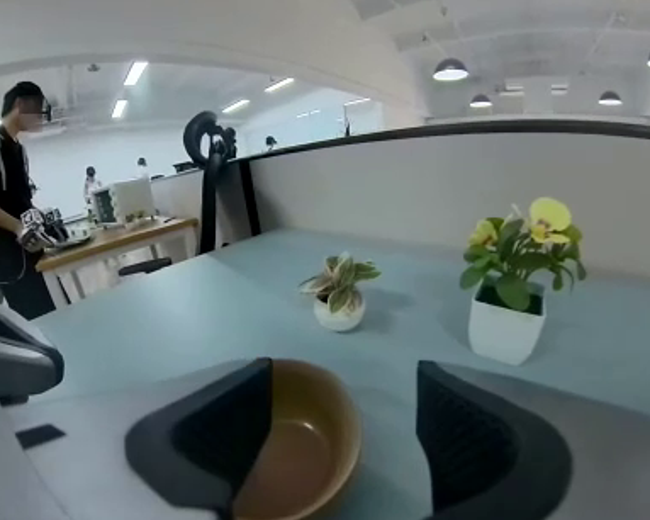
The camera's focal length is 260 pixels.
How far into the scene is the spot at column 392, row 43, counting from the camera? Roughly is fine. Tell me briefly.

Estimated at 3.8 metres.

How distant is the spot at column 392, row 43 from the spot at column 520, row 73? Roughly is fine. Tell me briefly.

Approximately 2.6 metres.

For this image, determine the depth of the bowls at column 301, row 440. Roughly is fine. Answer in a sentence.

It's about 0.2 metres away.

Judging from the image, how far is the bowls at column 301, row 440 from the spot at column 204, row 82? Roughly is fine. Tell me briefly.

~5.4 metres

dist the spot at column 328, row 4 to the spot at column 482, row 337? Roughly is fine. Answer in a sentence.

It's about 4.7 metres.

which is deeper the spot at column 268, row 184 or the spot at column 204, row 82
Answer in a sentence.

The spot at column 204, row 82 is the farther one.

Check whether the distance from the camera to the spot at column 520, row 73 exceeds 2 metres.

Yep.

